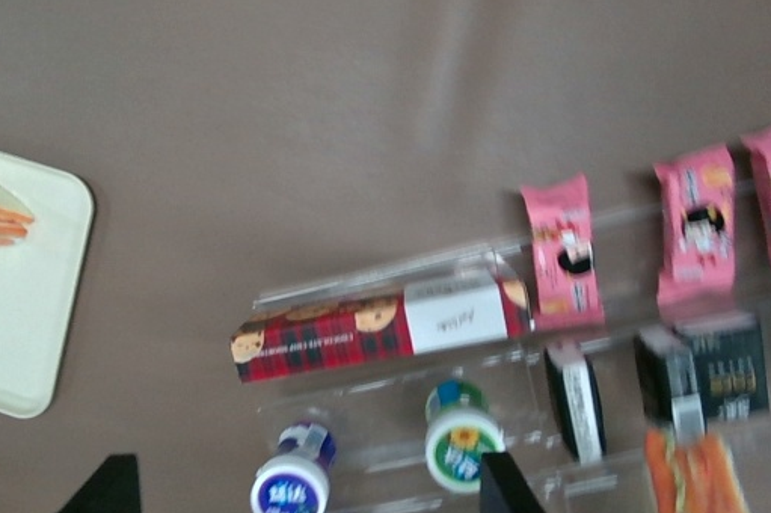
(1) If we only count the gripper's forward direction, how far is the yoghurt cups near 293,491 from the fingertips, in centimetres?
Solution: About 24.5 cm, forward only.
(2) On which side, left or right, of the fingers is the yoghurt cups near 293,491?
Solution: I'm going with left.
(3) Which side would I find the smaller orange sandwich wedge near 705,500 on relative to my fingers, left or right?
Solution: I'm going with right.
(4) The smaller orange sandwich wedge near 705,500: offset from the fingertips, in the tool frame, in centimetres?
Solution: The gripper should go 22.4 cm to the right, 11.9 cm down and 18.4 cm forward.
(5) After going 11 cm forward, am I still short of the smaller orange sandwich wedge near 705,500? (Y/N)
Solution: Y
